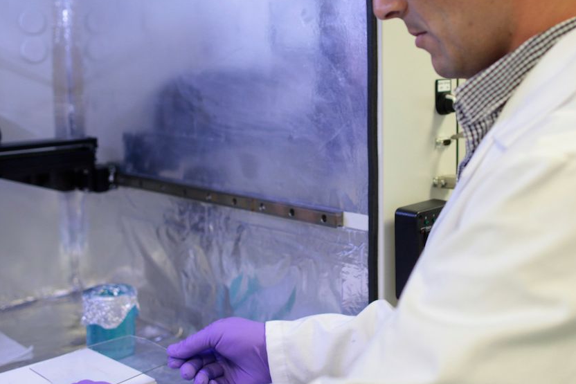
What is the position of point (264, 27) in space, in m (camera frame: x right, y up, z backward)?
(-0.04, 0.31, -1.38)

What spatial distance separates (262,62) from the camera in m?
1.40

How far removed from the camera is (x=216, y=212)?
155cm

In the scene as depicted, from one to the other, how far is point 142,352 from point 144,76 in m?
0.59

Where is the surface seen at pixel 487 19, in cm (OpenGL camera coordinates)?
(21, 19, -78)

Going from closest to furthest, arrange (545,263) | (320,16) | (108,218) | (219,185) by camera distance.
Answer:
(545,263)
(320,16)
(219,185)
(108,218)

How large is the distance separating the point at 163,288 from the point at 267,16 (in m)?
0.68

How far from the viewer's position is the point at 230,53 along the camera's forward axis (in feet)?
4.81

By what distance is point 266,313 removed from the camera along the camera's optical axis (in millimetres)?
1487

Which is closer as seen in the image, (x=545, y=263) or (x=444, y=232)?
(x=545, y=263)

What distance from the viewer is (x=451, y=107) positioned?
4.05ft

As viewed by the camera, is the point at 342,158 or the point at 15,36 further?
the point at 15,36

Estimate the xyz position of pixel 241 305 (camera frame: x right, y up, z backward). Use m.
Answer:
(-0.09, -0.23, -1.53)

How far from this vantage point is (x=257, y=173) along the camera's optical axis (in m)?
1.45

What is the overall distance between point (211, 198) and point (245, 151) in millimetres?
136

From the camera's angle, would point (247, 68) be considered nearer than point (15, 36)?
Yes

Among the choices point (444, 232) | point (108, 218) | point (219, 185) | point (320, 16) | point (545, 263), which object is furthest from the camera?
point (108, 218)

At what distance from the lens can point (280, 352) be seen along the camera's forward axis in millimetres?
1058

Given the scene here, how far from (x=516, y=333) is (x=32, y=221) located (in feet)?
4.68

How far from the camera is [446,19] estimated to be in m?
0.80

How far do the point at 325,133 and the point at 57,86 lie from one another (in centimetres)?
81

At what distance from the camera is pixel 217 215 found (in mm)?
1555

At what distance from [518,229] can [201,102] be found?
103cm
